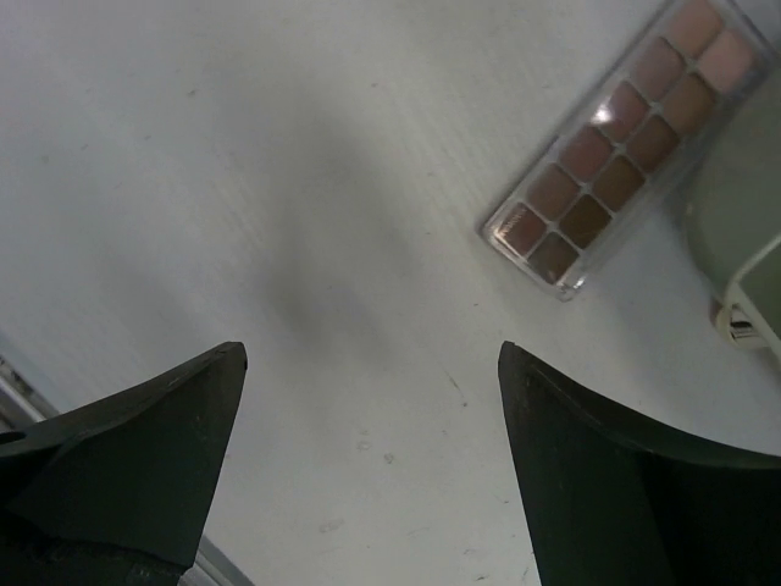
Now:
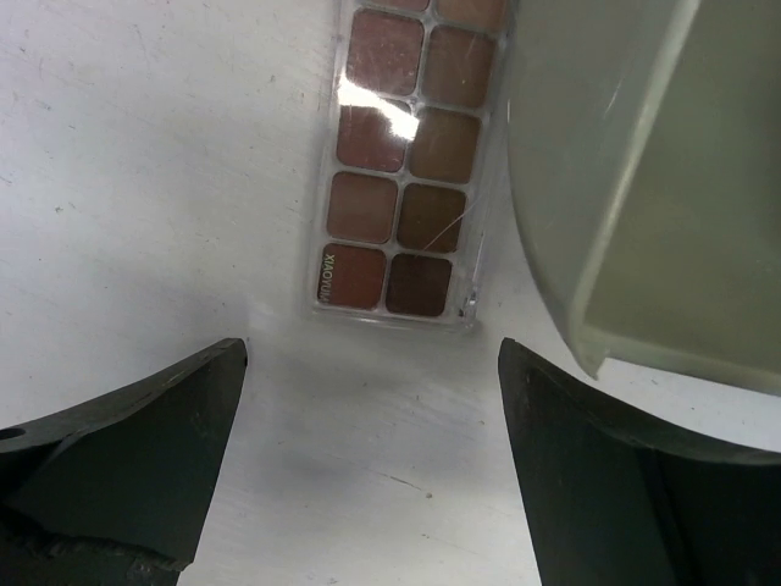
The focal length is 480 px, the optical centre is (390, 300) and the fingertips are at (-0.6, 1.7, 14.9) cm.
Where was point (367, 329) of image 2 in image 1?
[508, 267]
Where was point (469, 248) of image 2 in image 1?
[594, 252]
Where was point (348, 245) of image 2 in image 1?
[531, 210]
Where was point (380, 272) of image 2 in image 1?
[537, 237]
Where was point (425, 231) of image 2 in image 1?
[576, 227]
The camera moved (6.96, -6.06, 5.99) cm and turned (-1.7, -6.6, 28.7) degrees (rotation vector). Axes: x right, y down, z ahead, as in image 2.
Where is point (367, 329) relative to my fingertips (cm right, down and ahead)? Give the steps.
In image 1: (508, 267)
Lens distortion: small
Without the rotation = (508, 267) rotated by (1.7, 6.6, -28.7) degrees = (531, 183)
Disparity in x = 531 - 367 = 164 px
Pixels from centre = 531 - 390 = 141 px
Depth = (focal length * move right - pixels from centre * move ahead) / disparity = (480 * 6.96 - 141 * 5.99) / 164 = (3340.8 - 844.59) / 164 = 2496.21 / 164 = 15.2 cm
Right of the camera = (x - centre x) * depth / focal length = (367 - 390) * 15.2 / 480 = -0.7 cm
Down from the camera = (y - centre y) * depth / focal length = (329 - 300) * 15.2 / 480 = 0.9 cm
Offset = (right, down, depth) - fingertips = (-0.7, 0.9, 15.2) - (-0.6, 1.7, 14.9) = (-0.1, -0.8, 0.3) cm
Would the fingertips close on that exact spot? maybe
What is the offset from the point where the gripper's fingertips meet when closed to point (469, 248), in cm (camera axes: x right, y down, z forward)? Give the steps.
In image 1: (594, 252)
Lens distortion: small
Without the rotation = (594, 252) rotated by (1.7, 6.6, -28.7) degrees = (606, 123)
Disparity in x = 606 - 469 = 137 px
Pixels from centre = 606 - 390 = 216 px
Depth = (focal length * move right - pixels from centre * move ahead) / disparity = (480 * 6.96 - 216 * 5.99) / 137 = (3340.8 - 1293.84) / 137 = 2046.96 / 137 = 14.9 cm
Right of the camera = (x - centre x) * depth / focal length = (469 - 390) * 14.9 / 480 = 2.5 cm
Down from the camera = (y - centre y) * depth / focal length = (248 - 300) * 14.9 / 480 = -1.6 cm
Offset = (right, down, depth) - fingertips = (2.5, -1.6, 14.9) - (-0.6, 1.7, 14.9) = (3.1, -3.3, 0.0) cm
Would the fingertips close on that exact spot? no
